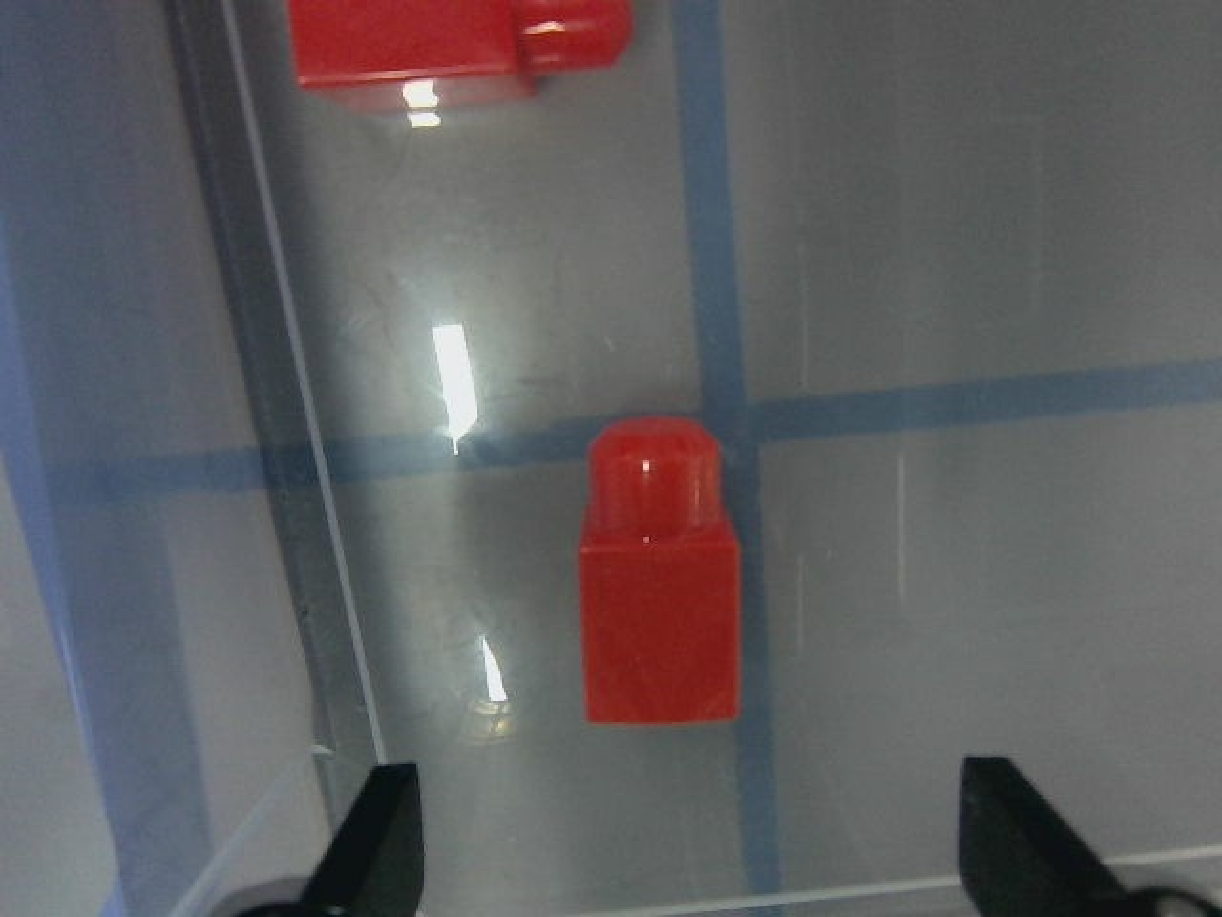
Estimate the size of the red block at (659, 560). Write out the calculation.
Physical size ≈ 6.0 cm
Edges: (659, 419), (659, 723)
Apparent size = 723 − 419 = 304 px
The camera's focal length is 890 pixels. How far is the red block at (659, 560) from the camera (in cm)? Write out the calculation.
Distance = focal length × physical size ÷ apparent size = 890 × 6.0 ÷ 304 = 17.6 cm
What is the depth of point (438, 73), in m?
0.15
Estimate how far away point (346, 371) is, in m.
0.20
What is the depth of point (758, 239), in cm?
19.1
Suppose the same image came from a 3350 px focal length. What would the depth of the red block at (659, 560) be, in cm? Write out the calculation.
Distance = focal length × physical size ÷ apparent size = 3350 × 6.0 ÷ 304 = 66.1 cm
